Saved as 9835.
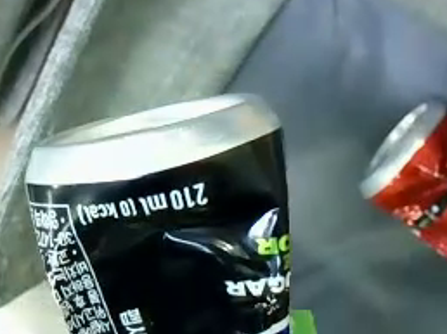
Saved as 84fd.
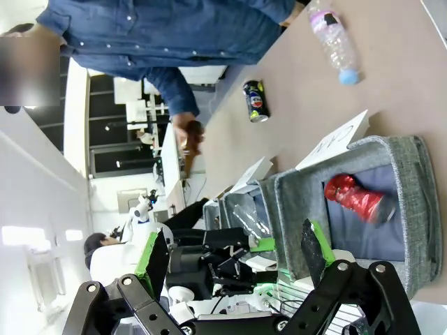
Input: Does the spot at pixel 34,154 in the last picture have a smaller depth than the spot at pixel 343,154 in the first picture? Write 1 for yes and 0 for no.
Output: 0
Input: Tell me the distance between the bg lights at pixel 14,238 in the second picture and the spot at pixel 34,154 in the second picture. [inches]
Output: Around 51 in.
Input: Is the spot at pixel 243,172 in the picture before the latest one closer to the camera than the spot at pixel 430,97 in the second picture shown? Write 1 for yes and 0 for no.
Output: 1
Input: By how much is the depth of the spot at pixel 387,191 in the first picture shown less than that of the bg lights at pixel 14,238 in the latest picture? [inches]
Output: 65 in.
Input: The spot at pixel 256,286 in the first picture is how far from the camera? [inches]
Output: Around 4 in.
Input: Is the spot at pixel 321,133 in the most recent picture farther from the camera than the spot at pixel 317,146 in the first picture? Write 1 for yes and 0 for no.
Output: 1
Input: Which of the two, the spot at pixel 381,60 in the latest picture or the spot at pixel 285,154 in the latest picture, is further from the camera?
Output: The spot at pixel 285,154 in the latest picture.
